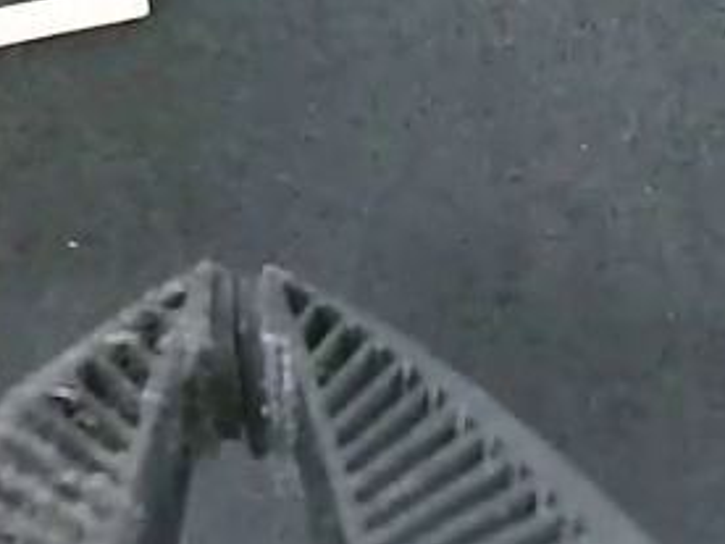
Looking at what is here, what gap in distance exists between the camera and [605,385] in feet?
0.597

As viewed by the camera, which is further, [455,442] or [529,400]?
[529,400]

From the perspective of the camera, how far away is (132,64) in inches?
7.30

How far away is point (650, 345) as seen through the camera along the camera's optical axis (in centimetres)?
18.5

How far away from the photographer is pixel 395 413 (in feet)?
0.364

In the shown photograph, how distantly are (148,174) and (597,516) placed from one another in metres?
0.103

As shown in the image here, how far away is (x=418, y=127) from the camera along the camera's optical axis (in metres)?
0.189

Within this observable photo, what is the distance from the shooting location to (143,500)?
10.3 centimetres

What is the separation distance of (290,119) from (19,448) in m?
0.092

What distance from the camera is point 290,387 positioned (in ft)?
0.392

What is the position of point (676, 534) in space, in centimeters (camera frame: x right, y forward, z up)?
(4.5, 17.7, -3.7)

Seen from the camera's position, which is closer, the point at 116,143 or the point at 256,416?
the point at 256,416

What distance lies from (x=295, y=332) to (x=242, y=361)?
0.011m

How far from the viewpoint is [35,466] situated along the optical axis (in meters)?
0.104

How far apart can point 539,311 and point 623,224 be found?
2.0 cm

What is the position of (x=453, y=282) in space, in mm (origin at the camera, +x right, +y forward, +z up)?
(14, 183, -2)

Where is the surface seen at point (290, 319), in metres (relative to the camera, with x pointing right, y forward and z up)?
(-0.008, 0.127, -0.005)

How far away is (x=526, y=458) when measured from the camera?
10.4 cm

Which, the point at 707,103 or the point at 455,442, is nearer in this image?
the point at 455,442

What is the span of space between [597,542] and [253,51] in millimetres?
114

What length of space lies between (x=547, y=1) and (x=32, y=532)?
0.441 feet

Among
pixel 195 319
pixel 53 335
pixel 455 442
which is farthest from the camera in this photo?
pixel 53 335

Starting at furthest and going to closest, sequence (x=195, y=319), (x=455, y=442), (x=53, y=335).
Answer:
(x=53, y=335)
(x=195, y=319)
(x=455, y=442)
